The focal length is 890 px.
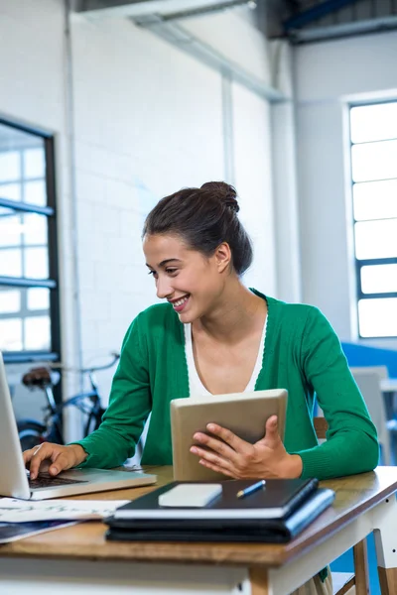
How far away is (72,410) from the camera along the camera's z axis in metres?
5.28

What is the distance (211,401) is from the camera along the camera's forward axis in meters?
1.38

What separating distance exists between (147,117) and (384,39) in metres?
3.21

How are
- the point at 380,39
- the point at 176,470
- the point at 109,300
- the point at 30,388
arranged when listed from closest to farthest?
the point at 176,470, the point at 30,388, the point at 109,300, the point at 380,39

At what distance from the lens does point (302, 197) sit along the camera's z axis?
8.90 metres

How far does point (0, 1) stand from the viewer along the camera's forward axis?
15.7ft

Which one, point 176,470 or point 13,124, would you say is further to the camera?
point 13,124

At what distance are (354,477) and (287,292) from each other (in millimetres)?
7005

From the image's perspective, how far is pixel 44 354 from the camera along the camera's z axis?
16.9ft

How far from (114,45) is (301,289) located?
3637 millimetres

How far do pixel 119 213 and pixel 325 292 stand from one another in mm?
3363

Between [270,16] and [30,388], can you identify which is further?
[270,16]

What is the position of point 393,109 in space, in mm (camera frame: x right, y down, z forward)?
(1893, -1826, 8641)

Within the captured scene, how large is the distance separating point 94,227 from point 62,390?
1045mm

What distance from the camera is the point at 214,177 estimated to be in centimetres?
741

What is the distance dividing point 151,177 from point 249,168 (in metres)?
2.04

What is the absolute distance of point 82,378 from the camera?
5.34 meters

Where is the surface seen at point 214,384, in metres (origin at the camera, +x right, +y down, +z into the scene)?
(0.04, 0.19, 1.94)

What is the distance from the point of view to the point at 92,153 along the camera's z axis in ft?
18.4

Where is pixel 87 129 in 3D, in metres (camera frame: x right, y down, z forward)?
(-0.69, -1.05, 5.54)

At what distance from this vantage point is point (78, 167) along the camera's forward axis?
213 inches

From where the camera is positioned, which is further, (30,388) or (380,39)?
(380,39)

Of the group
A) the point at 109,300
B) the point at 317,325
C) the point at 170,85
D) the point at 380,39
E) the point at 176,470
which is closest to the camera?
the point at 176,470
